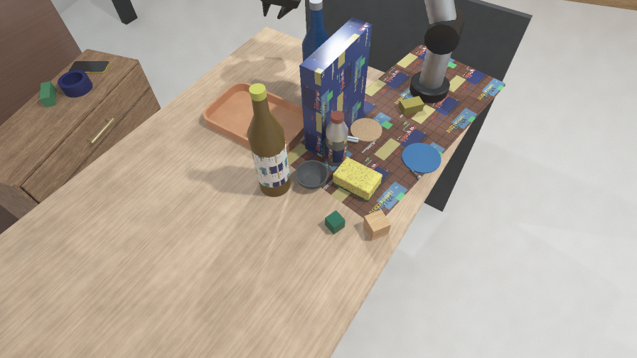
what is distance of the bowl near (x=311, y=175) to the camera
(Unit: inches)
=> I'd say 37.8 inches.
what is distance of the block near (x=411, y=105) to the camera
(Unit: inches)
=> I'd say 42.0 inches.
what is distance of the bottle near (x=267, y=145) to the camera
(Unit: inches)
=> I'd say 30.7 inches.
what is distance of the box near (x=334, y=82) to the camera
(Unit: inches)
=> I'd say 33.6 inches.
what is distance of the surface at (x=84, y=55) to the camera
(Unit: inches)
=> I'd say 65.4 inches.
